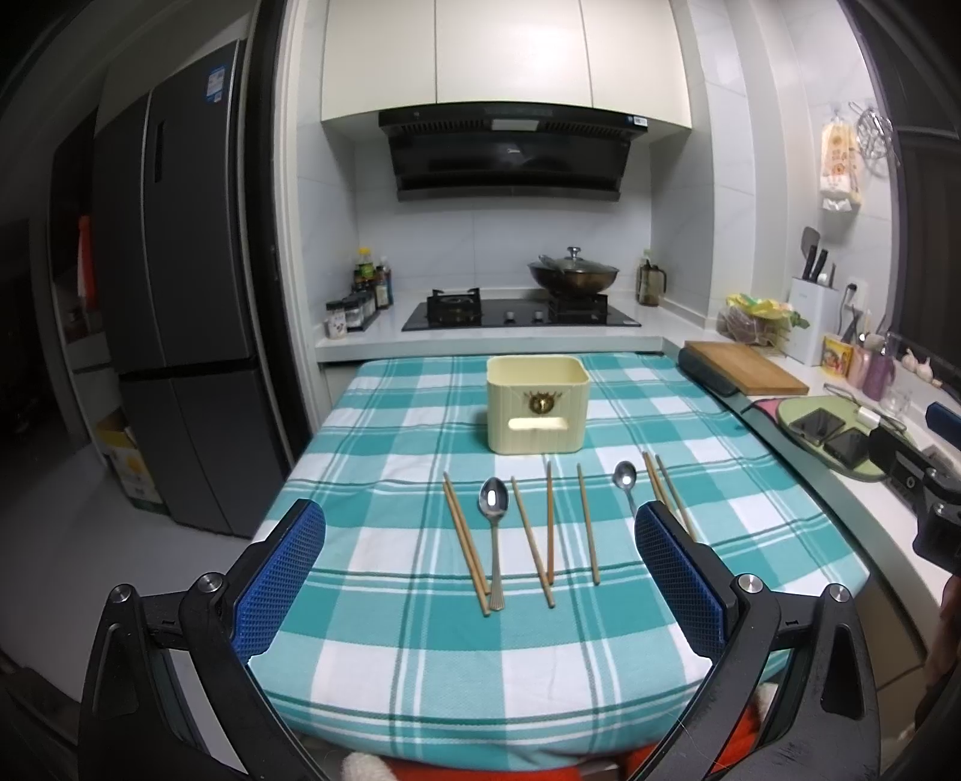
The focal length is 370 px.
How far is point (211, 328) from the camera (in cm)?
90.0
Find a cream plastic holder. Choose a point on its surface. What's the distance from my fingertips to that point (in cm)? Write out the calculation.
Where the fingertips would meet: at (476, 494), depth: about 13.1 cm
Cream plastic holder: at (535, 394), depth: about 54.6 cm
Ahead = object depth - fingertip depth = 54.6 - 13.1 = 41.5 cm
Right of the fingertips: about 8.6 cm
Down from the fingertips: about -4.0 cm
Straight-line distance = sqrt(ahead^2 + right^2 + down^2) = sqrt(41.5^2 + 8.6^2 + (-4.0)^2) = 42.6 cm
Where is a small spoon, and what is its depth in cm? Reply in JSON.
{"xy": [492, 500], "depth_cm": 47.5}
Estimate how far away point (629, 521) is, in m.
0.439
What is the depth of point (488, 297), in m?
1.496
